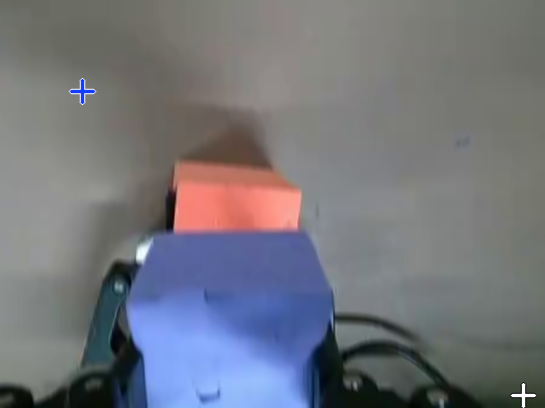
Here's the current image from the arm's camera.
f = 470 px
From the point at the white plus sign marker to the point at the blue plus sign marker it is 15.0 inches.
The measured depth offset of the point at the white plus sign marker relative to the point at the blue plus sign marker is 4.6 inches.
